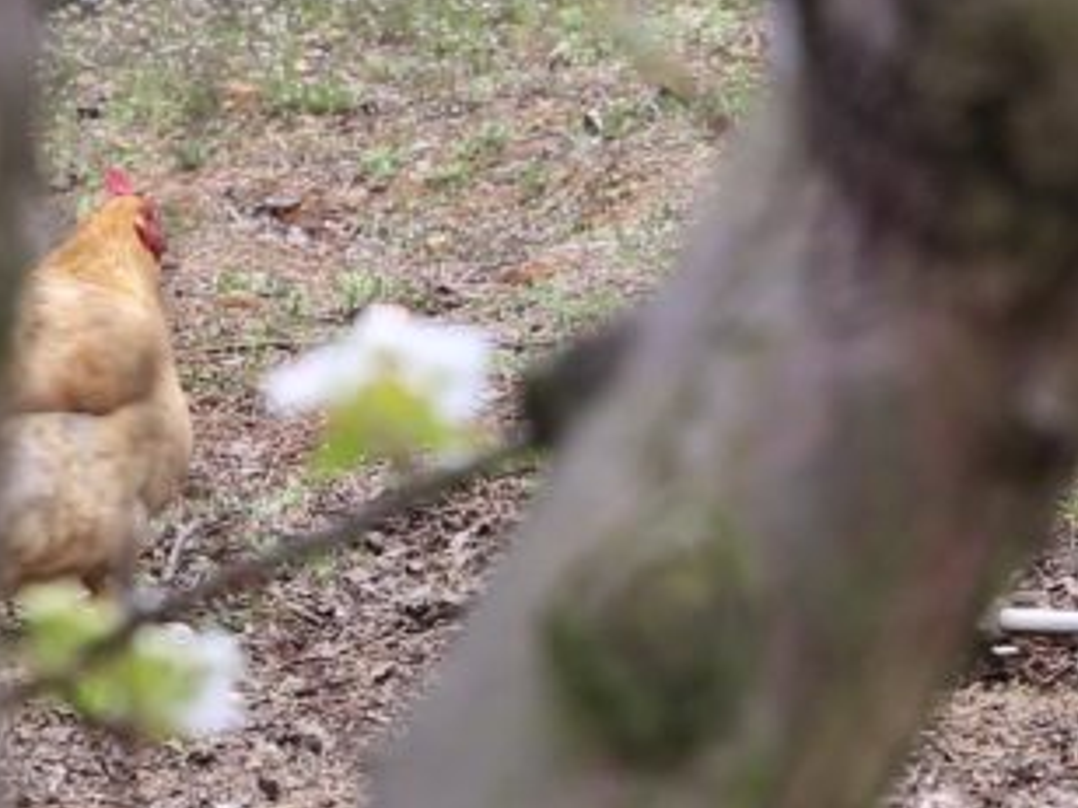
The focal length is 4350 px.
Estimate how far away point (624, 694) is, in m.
1.432
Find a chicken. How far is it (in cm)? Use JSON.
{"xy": [92, 404], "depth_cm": 362.0}
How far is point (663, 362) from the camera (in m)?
1.449
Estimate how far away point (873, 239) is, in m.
1.423
